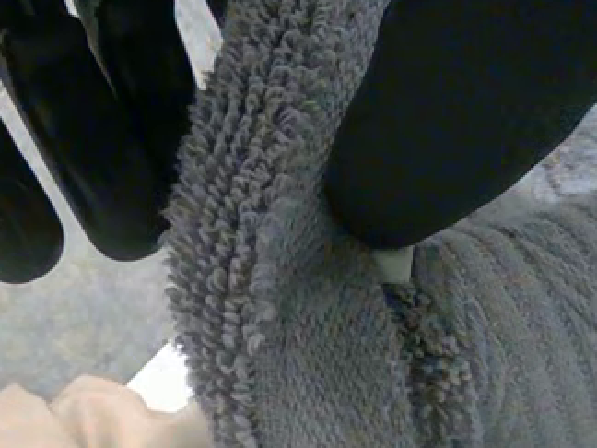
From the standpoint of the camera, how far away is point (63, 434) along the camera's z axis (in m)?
0.383

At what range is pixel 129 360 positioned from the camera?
643 mm

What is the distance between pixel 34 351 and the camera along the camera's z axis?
607 millimetres

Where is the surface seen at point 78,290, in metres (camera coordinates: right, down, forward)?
(-0.194, 0.058, 0.617)

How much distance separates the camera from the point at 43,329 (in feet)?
1.994

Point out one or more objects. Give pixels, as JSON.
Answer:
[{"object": "towel", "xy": [262, 419]}]

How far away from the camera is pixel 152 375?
62.1 centimetres

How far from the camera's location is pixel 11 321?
0.596 meters

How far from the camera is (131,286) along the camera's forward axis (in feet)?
2.087

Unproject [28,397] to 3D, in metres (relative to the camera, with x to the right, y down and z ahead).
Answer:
(-0.172, 0.111, 0.440)

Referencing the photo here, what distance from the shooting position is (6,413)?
41.7cm
